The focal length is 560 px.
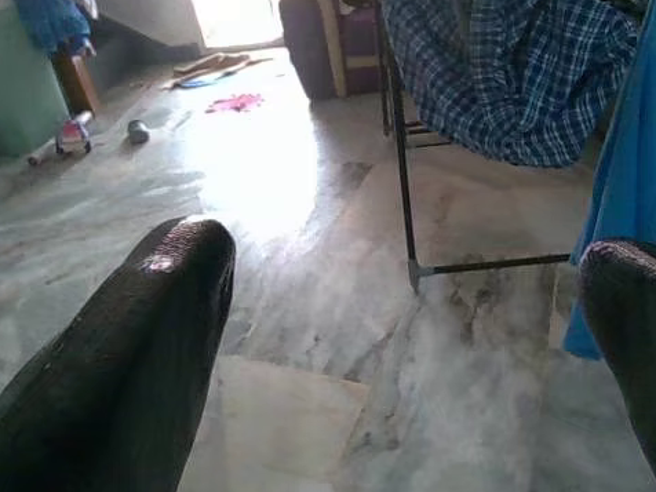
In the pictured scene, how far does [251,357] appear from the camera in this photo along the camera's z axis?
1.16 meters

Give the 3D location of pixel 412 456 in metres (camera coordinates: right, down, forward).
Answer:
(0.140, 0.344, 0.923)

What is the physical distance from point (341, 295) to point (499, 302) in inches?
13.68

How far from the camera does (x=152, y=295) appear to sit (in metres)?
0.07

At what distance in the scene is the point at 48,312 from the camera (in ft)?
4.55

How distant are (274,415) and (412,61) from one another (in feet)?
2.19

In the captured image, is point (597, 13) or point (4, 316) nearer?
point (597, 13)

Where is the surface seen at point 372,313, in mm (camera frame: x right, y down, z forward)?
(98, 144, 1205)

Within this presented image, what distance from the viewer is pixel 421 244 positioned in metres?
1.38

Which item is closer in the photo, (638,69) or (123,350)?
(123,350)

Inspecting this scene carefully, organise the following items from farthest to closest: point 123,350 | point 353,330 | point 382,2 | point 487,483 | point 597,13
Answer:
point 353,330, point 487,483, point 382,2, point 597,13, point 123,350

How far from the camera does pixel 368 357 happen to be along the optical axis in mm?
1108

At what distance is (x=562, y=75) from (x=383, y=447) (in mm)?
659

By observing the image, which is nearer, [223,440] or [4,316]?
[223,440]

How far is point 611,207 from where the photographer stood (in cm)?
72.6

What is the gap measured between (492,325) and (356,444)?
0.37 m

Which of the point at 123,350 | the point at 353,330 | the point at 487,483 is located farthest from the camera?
the point at 353,330

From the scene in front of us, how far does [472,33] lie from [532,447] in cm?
65.9

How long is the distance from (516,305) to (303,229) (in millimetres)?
601

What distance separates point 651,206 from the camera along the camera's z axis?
0.70 meters

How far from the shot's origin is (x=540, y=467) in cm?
86.8

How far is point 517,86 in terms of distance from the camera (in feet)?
1.95

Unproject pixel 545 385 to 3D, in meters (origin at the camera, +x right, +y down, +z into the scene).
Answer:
(0.390, 0.250, 0.987)
